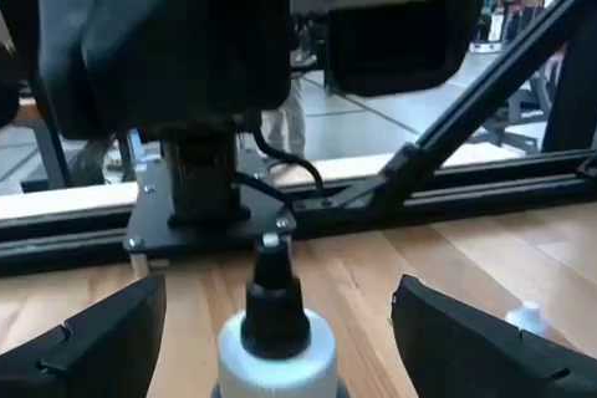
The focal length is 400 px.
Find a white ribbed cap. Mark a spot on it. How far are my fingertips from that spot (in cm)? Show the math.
Where the fingertips would meet: pixel (286, 298), depth ≈ 11.0 cm
White ribbed cap: pixel (277, 391), depth ≈ 8.1 cm
Ahead = object depth - fingertip depth = 8.1 - 11.0 = -2.9 cm
Right of the fingertips ≈ -0.4 cm
Down from the fingertips ≈ 1.4 cm
Distance = √(ahead² + right² + down²) = √((-2.9)² + (-0.4)² + 1.4²) = 3.2 cm
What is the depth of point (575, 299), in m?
0.24
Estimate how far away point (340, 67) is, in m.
0.14
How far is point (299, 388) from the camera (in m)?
0.08
